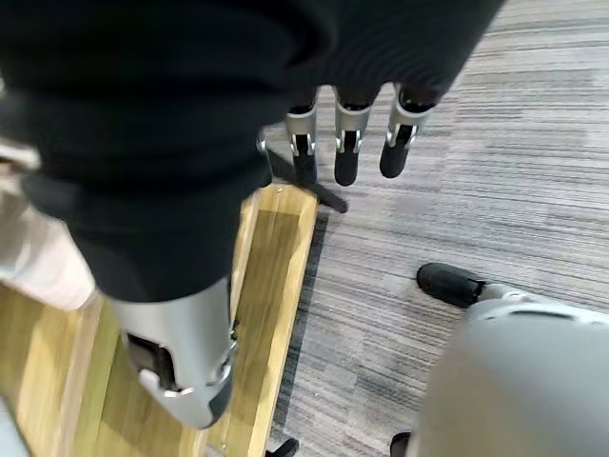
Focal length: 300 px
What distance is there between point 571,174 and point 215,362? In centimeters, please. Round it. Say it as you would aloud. sixty-six centimetres
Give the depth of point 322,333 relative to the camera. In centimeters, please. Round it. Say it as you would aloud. sixty-five centimetres
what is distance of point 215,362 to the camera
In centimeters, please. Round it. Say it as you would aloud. seven centimetres
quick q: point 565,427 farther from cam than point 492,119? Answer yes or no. no
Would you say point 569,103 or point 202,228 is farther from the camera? point 569,103
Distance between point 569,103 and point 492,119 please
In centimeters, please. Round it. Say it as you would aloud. eleven centimetres
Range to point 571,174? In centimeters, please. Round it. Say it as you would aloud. forty-nine centimetres
